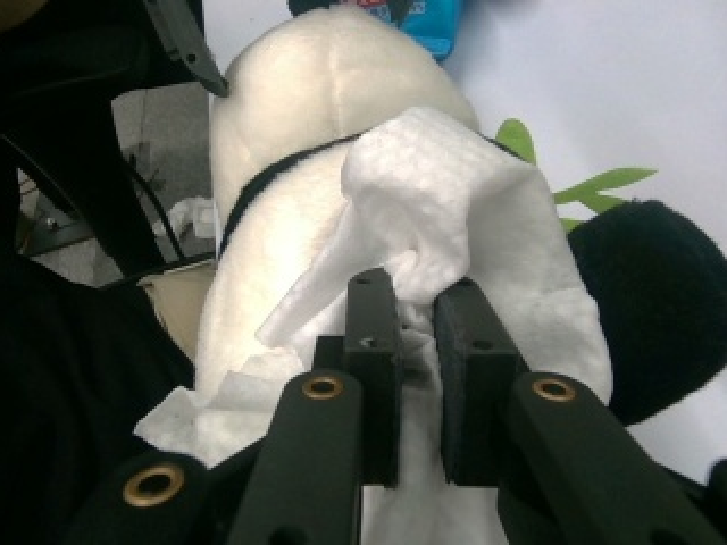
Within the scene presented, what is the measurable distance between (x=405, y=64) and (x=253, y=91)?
0.186 ft

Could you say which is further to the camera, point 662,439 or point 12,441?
point 12,441

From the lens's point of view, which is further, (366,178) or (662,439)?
(662,439)

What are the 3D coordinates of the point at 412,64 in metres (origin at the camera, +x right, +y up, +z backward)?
(0.018, 0.077, -0.183)

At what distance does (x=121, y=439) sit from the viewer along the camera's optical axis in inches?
13.09

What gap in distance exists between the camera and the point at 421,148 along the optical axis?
9.4 cm

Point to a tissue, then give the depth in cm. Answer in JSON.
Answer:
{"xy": [435, 205], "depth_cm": 9.1}

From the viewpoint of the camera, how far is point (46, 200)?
1.416 m

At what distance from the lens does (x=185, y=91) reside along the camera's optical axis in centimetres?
163.7

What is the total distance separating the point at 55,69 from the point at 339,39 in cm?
33.3

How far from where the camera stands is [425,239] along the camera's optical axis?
9.7 centimetres

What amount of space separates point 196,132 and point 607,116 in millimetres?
1398

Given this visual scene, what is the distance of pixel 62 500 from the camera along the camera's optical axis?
0.301 m

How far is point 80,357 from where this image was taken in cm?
35.8

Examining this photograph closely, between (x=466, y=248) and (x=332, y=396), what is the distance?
0.135ft

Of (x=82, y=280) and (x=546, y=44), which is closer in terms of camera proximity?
(x=546, y=44)

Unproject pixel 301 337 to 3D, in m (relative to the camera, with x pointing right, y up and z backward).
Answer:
(-0.014, -0.015, -0.113)

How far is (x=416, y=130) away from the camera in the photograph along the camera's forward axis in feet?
0.315
